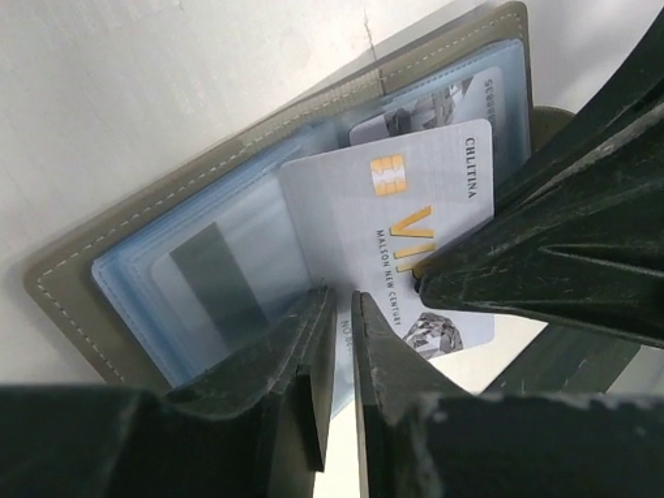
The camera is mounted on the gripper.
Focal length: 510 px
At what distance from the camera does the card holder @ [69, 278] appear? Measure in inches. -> That's 4.6 in.
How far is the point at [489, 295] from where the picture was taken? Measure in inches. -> 5.8 in.
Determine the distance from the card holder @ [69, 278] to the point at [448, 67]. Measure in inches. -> 4.7 in
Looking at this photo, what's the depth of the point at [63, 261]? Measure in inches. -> I'd estimate 4.5 in.
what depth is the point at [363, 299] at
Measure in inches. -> That's 5.2 in.
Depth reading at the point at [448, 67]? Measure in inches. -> 6.0 in from the camera.
